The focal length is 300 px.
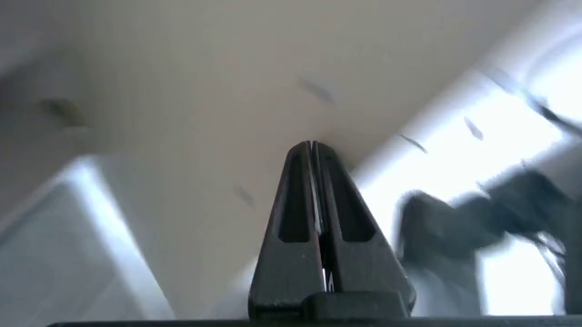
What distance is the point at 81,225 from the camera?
0.63m

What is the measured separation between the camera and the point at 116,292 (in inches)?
24.10

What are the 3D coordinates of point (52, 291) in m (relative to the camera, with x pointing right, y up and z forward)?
(-0.457, -0.240, 0.564)

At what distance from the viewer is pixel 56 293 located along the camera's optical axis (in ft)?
1.85

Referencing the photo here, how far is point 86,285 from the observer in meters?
0.59

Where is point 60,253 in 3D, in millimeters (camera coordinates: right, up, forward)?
(-463, -177, 592)

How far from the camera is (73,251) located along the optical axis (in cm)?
60.4

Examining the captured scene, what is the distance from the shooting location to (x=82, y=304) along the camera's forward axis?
1.890 ft

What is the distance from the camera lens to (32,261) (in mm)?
568

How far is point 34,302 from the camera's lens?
54.6cm

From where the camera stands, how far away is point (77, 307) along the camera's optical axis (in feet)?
1.87
